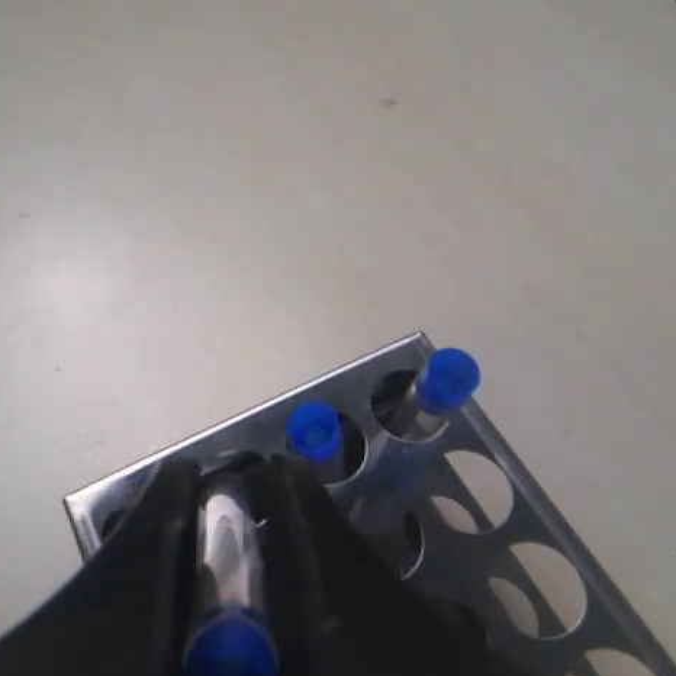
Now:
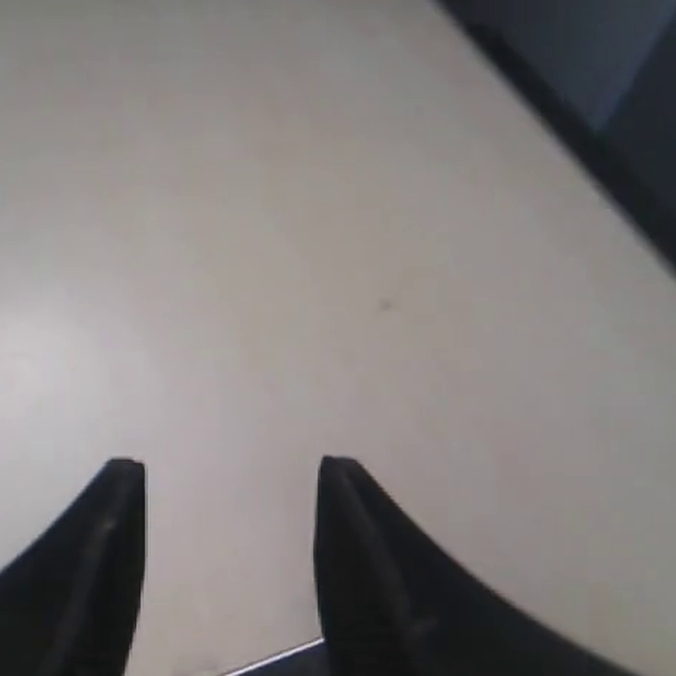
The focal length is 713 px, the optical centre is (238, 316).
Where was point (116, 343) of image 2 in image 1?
[123, 191]
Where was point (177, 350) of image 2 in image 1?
[185, 187]
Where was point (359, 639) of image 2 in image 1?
on the gripper
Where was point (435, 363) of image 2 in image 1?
[453, 151]
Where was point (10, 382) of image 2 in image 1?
[26, 244]
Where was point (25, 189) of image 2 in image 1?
[9, 66]
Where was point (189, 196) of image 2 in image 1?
[175, 41]
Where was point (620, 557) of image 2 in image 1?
[670, 299]
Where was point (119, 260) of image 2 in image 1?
[114, 115]
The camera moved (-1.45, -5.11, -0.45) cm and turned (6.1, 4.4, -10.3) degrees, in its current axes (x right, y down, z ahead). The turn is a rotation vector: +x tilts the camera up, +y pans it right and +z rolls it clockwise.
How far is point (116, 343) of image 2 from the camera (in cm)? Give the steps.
In image 1: (123, 191)
Lens distortion: small
Without the rotation = (123, 191) rotated by (-6.1, -4.4, 10.3) degrees = (86, 243)
Parallax in y = 243 − 343 = -100 px
Pixels from centre = 243 − 316 = -73 px
Depth = (focal length × move down − pixels from centre × move ahead) / parallax = (713 × (-5.11) − (-73) × (-0.45)) / (-100) = (-3643.43 − 32.85) / (-100) = -3676.28 / (-100) = 36.8 cm
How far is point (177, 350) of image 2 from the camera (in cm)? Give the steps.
In image 1: (185, 187)
Lens distortion: small
Without the rotation = (185, 187) rotated by (-6.1, -4.4, 10.3) degrees = (148, 251)
Parallax in y = 251 − 350 = -99 px
Pixels from centre = 251 − 316 = -65 px
Depth = (focal length × move down − pixels from centre × move ahead) / parallax = (713 × (-5.11) − (-65) × (-0.45)) / (-99) = (-3643.43 − 29.25) / (-99) = -3672.68 / (-99) = 37.1 cm
